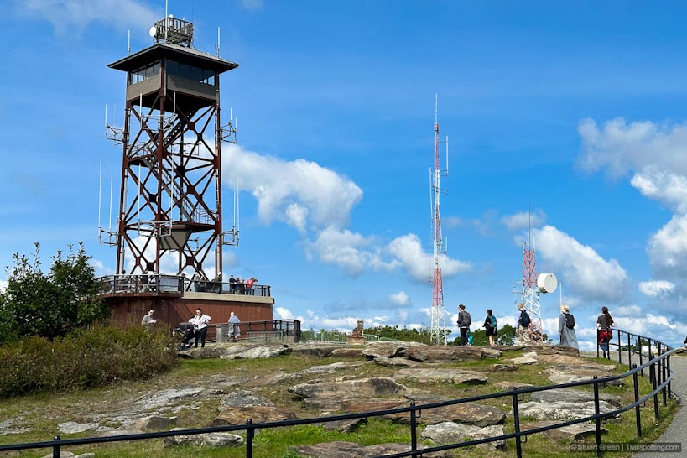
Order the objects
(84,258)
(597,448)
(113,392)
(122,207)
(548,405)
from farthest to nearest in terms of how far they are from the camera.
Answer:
1. (122,207)
2. (84,258)
3. (113,392)
4. (548,405)
5. (597,448)

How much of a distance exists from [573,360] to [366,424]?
35.3 feet

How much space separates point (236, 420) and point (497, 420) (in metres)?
5.67

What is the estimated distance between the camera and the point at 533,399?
18516mm

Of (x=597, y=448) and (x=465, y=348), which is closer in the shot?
(x=597, y=448)

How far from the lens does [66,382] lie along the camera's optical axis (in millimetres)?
25812

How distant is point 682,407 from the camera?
17.6 metres

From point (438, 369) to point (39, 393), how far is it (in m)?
12.8

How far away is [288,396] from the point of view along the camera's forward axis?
21.4 metres

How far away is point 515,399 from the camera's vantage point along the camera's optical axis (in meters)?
11.5

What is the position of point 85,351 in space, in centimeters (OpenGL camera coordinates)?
(-907, -431, -2777)

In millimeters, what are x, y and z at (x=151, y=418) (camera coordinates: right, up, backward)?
(-4461, -4393, -18375)

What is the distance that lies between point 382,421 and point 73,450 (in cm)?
669

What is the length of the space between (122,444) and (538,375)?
38.7 ft

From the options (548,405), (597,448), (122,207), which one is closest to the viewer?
(597,448)

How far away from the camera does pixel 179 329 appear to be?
125 feet

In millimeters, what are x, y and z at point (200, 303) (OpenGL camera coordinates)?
(-8055, -4169, -44438)

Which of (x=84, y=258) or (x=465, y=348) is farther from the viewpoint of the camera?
(x=84, y=258)

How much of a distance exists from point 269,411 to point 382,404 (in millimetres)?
2702

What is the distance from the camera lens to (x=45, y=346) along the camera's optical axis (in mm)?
27781

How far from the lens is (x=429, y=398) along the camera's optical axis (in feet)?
57.5

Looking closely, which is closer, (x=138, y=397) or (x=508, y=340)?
(x=138, y=397)

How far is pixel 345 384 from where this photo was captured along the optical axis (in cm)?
2062
